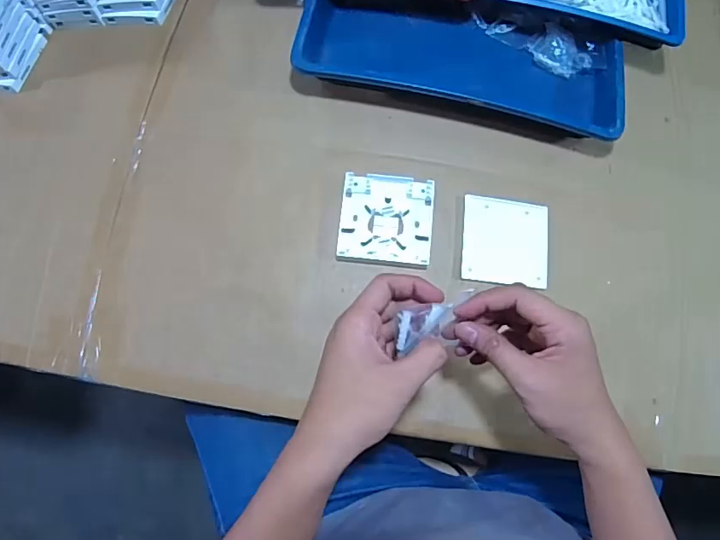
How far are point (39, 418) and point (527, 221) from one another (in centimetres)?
126.4

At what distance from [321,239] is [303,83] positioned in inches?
7.20

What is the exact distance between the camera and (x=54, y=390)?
3.797ft

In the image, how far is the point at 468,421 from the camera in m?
0.463

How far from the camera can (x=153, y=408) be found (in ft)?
3.725

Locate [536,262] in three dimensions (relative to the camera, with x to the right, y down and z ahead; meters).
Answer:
(0.172, -0.011, 0.497)

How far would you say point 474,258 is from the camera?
0.499 metres

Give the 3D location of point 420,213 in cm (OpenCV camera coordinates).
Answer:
(5.8, -5.5, 51.0)

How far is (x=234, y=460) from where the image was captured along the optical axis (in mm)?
494

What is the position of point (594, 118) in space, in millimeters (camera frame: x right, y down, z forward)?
(254, -175, 522)

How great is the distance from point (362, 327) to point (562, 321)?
0.452ft

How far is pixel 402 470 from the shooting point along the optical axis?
0.490 meters

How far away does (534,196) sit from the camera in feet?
1.696

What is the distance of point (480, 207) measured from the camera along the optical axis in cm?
51.2

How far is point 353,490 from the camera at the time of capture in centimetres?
45.9

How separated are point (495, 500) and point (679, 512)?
1298 millimetres
